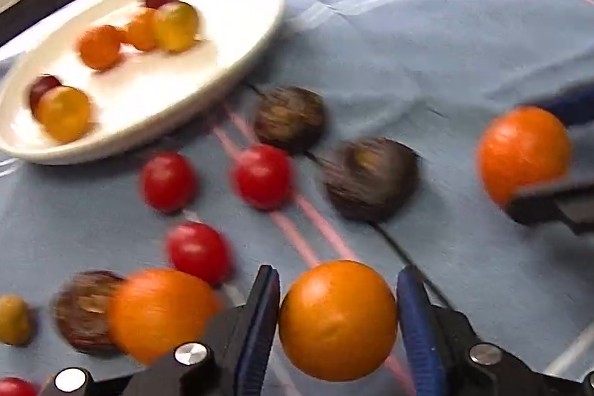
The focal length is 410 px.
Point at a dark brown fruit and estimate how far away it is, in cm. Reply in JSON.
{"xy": [369, 176], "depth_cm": 18.1}
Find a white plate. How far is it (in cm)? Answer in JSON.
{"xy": [152, 93], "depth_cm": 26.3}
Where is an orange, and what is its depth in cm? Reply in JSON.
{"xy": [340, 311], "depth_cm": 10.5}
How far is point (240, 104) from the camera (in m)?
0.25
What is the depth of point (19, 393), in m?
0.12
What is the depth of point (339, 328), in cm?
10.3
